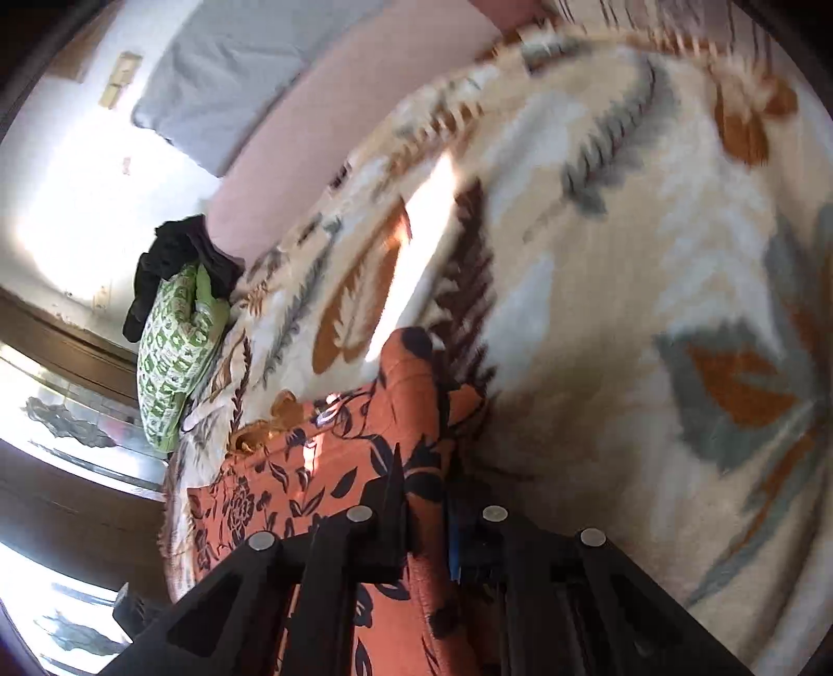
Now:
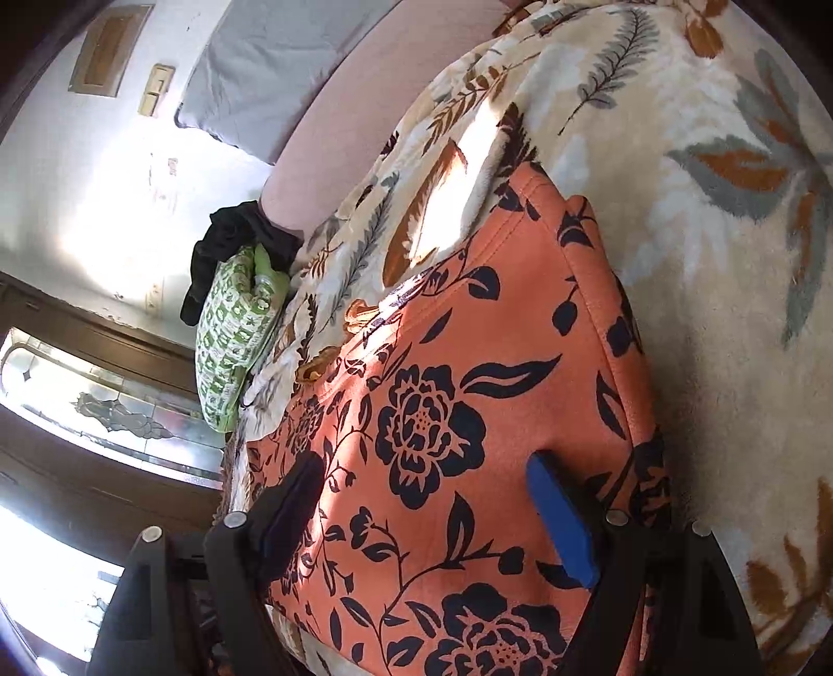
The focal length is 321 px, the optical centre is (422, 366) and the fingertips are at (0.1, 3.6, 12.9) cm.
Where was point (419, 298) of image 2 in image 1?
[330, 433]
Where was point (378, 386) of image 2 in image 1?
[298, 516]
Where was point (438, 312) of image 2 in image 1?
[346, 462]
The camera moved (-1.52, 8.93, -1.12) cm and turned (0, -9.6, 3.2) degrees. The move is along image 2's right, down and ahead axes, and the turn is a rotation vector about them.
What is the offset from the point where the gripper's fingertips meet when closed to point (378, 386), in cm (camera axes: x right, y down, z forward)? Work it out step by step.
In image 1: (298, 516)
Lens distortion: too large to triangulate
Depth ~ 20.2 cm
Right of the camera = (x - centre x) * depth / focal length = (378 - 422) * 20.2 / 321 = -2.8 cm
Down from the camera = (y - centre y) * depth / focal length = (386 - 366) * 20.2 / 321 = 1.3 cm
Offset = (right, down, depth) - fingertips = (-2.8, 1.3, 20.2) - (0.1, 3.6, 12.9) = (-2.9, -2.3, 7.3) cm
Is that point where the fingertips would close? no
